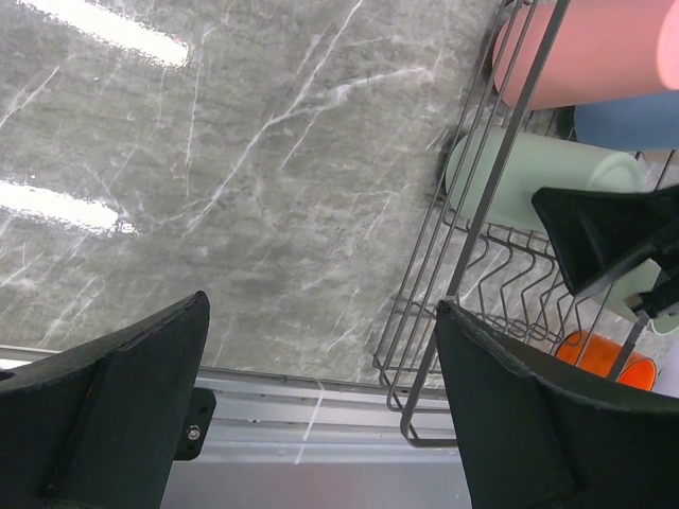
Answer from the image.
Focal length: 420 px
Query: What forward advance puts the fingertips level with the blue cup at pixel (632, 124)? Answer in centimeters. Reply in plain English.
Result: Around 25.3cm to go.
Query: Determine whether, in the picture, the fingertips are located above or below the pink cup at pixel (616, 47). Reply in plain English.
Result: The fingertips appear below the pink cup at pixel (616, 47) in the picture.
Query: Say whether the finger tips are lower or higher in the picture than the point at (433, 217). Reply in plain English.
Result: The finger tips are lower in the picture.
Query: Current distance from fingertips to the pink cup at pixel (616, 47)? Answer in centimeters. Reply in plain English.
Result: The gap is 27.9cm.
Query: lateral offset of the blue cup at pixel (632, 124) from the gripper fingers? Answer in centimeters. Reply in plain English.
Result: Looks like 27.1cm right.
